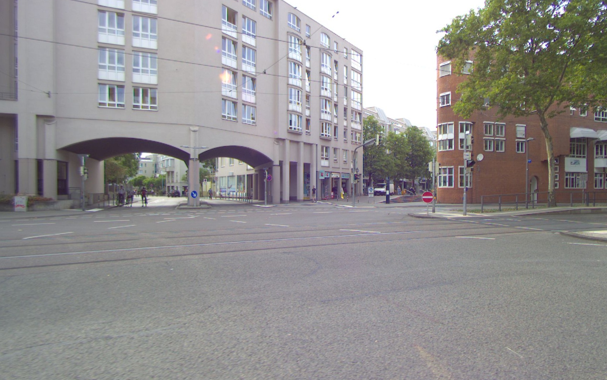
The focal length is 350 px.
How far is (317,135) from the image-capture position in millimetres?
42121

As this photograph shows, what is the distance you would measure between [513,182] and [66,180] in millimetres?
46584

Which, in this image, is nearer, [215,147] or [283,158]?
[215,147]

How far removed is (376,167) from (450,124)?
18.9m

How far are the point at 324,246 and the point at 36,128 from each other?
2685 cm

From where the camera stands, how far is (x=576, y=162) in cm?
4533

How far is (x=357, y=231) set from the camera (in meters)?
11.6

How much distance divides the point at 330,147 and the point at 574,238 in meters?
35.7

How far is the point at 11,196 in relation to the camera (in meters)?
24.3

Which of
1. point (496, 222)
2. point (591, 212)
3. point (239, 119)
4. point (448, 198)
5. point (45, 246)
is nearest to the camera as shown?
point (45, 246)

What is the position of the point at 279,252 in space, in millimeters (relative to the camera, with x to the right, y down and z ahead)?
(-518, 1309, 7646)

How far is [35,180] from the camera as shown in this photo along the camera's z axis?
1027 inches

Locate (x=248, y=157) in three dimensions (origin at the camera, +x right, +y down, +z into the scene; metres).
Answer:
(-6.83, -3.85, 44.06)

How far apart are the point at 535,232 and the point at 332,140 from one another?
3477 cm

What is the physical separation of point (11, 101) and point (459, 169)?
4500 cm

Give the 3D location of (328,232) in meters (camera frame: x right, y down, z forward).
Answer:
(0.80, 1.30, 11.26)

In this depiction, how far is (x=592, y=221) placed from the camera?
14662 mm

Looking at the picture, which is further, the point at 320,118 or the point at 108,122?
the point at 320,118

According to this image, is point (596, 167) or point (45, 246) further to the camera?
point (596, 167)

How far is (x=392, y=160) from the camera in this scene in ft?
197

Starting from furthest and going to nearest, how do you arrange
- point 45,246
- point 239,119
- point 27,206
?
1. point 239,119
2. point 27,206
3. point 45,246

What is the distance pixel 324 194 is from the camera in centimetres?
4361

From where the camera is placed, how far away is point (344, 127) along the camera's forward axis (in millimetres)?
47112
